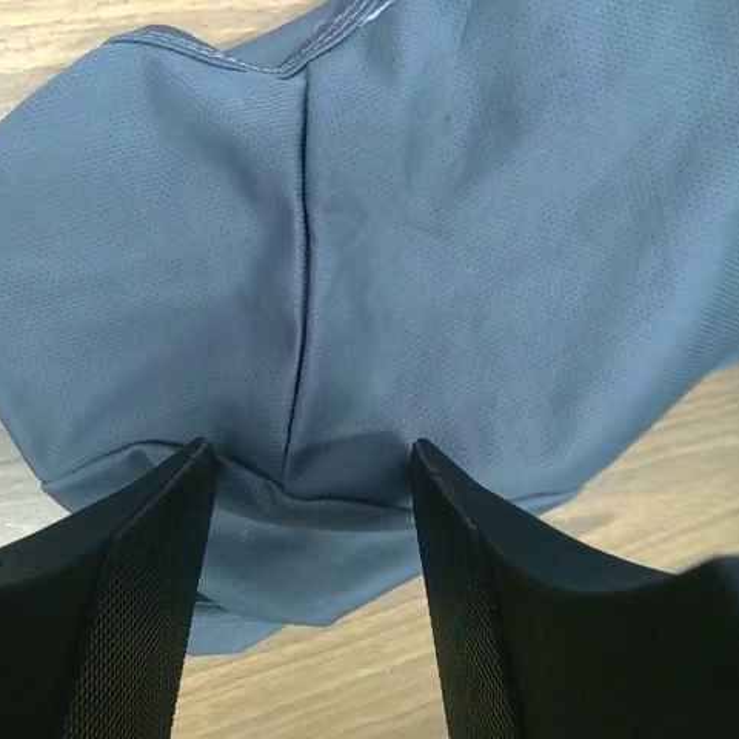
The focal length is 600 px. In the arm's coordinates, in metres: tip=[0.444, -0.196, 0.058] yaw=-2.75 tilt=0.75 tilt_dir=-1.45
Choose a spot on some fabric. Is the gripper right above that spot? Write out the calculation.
Fabric: at (479, 227)
Where the gripper would land: (303, 445)
Offset right in the image ~ 0.044 m
Offset up in the image ~ 0.056 m
Image right, in the arm's axes = (cos(yaw), sin(yaw)) = (cos(-2.75), sin(-2.75)) = (-0.924, -0.382)
Image up, in the arm's axes = (-sin(yaw), cos(yaw)) = (0.382, -0.924)
Move = offset right * image right + offset up * image up = 0.044 * (-0.924, -0.382) + 0.056 * (0.382, -0.924) = (-0.019, -0.069) m
Target = tip + move = (0.444, -0.196) + (-0.019, -0.069) = (0.425, -0.265) m
Distance to move = sqrt((-0.019)**2 + (-0.069)**2) = 0.072 m
Lined up (within 0.02 m)? 0.072 >= 0.02, so no
